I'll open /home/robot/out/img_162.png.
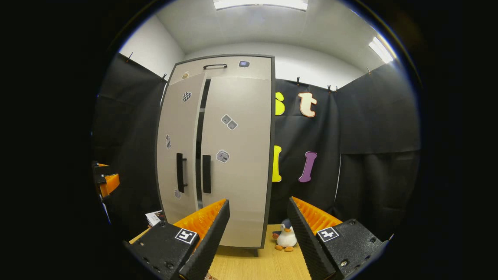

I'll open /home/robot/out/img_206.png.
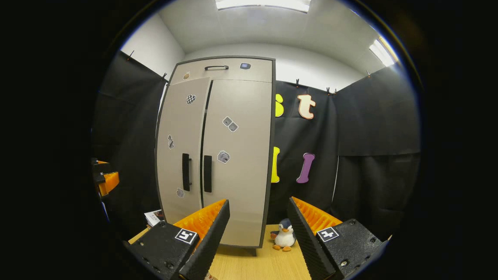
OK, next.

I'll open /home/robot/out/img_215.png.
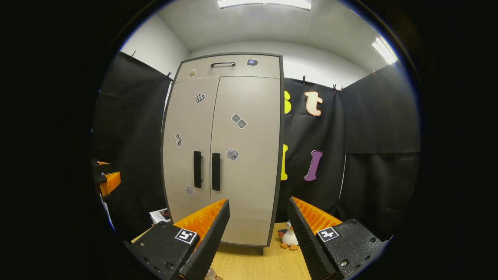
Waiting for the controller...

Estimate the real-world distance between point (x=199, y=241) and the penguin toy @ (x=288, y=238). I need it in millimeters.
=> About 655 millimetres.
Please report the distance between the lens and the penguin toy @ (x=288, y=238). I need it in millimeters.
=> About 445 millimetres.
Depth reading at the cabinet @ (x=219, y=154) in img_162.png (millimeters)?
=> About 431 millimetres.
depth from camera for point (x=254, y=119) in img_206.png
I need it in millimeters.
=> About 457 millimetres.
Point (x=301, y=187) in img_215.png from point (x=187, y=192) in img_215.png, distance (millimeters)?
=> About 844 millimetres.
